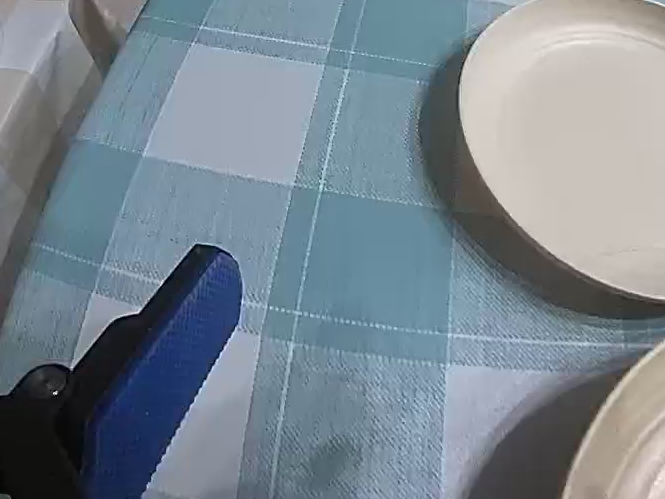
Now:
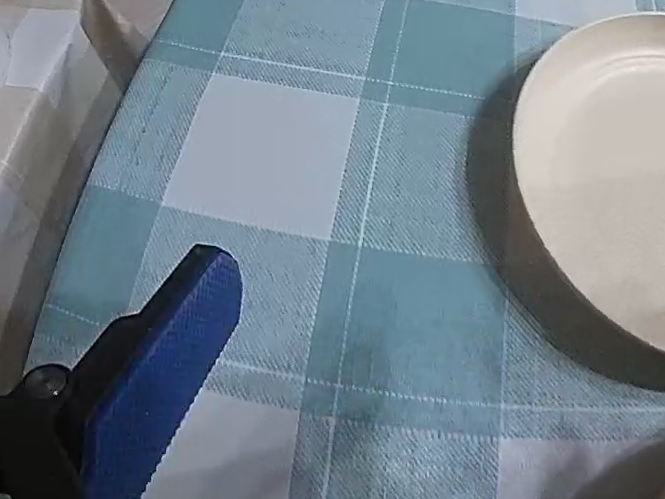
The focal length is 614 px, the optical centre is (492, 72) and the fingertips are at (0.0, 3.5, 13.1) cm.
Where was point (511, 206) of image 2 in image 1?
[458, 157]
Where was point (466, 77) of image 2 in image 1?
[421, 48]
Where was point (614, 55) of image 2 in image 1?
[558, 29]
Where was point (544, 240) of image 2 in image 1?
[491, 188]
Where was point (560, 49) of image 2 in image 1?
[505, 21]
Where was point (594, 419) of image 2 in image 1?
[537, 351]
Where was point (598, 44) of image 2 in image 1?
[542, 18]
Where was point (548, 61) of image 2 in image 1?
[493, 31]
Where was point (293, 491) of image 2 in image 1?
[252, 413]
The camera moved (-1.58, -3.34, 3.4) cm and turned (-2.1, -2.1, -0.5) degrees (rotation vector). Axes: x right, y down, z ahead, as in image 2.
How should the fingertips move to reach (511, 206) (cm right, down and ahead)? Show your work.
Match in image 1: (458, 157)
Lens distortion: small
Without the rotation = (458, 157) rotated by (2.1, 2.1, 0.5) degrees = (480, 134)
Shift in y = 134 - 206 = -72 px
Pixels from centre = 134 - 72 = 62 px
Depth = (focal length × move down - pixels from centre × move ahead) / shift = (614 × (-3.34) - 62 × 3.4) / (-72) = (-2050.76 - 210.8) / (-72) = -2261.56 / (-72) = 31.4 cm
Right of the camera = (x - centre x) × depth / focal length = (511 - 492) × 31.4 / 614 = 1.0 cm
Down from the camera = (y - centre y) × depth / focal length = (206 - 72) × 31.4 / 614 = 6.9 cm
From the fingertips = (right, down, depth) - fingertips = (1.0, 6.9, 31.4) - (0.0, 3.5, 13.1) = (1.0, 3.4, 18.3) cm
Between the fingers? no
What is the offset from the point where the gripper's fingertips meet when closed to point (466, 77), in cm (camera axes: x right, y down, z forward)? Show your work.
Match in image 1: (421, 48)
Lens distortion: small
Without the rotation = (421, 48) rotated by (2.1, 2.1, 0.5) degrees = (444, 25)
Shift in y = 25 - 77 = -52 px
Pixels from centre = 25 - 72 = -47 px
Depth = (focal length × move down - pixels from centre × move ahead) / shift = (614 × (-3.34) - (-47) × 3.4) / (-52) = (-2050.76 - (-159.8)) / (-52) = -1890.96 / (-52) = 36.4 cm
Right of the camera = (x - centre x) × depth / focal length = (466 - 492) × 36.4 / 614 = -1.5 cm
Down from the camera = (y - centre y) × depth / focal length = (77 - 72) × 36.4 / 614 = 0.3 cm
From the fingertips = (right, down, depth) - fingertips = (-1.5, 0.3, 36.4) - (0.0, 3.5, 13.1) = (-1.5, -3.2, 23.3) cm
Between the fingers? no
